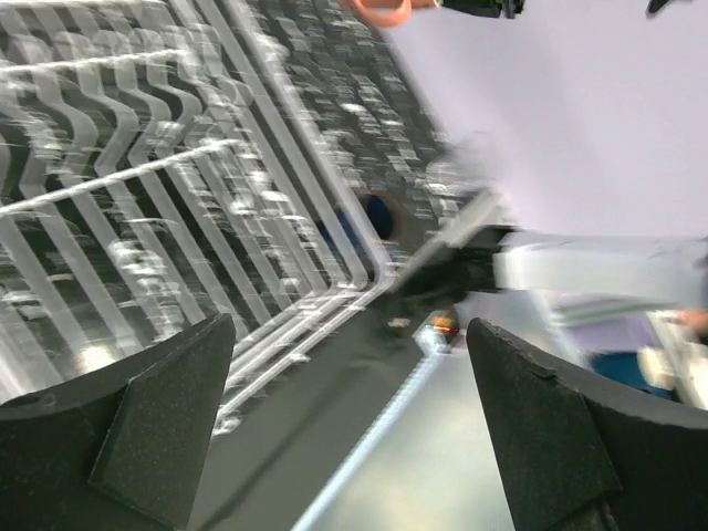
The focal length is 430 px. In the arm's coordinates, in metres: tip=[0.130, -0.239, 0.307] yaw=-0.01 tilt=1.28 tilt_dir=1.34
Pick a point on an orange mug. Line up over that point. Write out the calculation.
Orange mug: pixel (387, 19)
Going straight down, the gripper lands at: (148, 381)
Gap right in the picture ≈ 0.089 m
Gap up in the picture ≈ 0.281 m
Picture right, in the arm's axes = (cos(yaw), sin(yaw)) = (cos(-0.01), sin(-0.01)) = (1.000, -0.010)
Picture up, in the arm's axes = (-sin(yaw), cos(yaw)) = (0.010, 1.000)
Move = gap right × picture right + gap up × picture up = 0.089 × (1.000, -0.010) + 0.281 × (0.010, 1.000) = (0.092, 0.280) m
New position = tip + move = (0.130, -0.239) + (0.092, 0.280) = (0.222, 0.041) m
Length of the move = √(0.092² + 0.280²) = 0.295 m
Lined up before the move (within 0.02 m)? 0.295 ≥ 0.02, so no
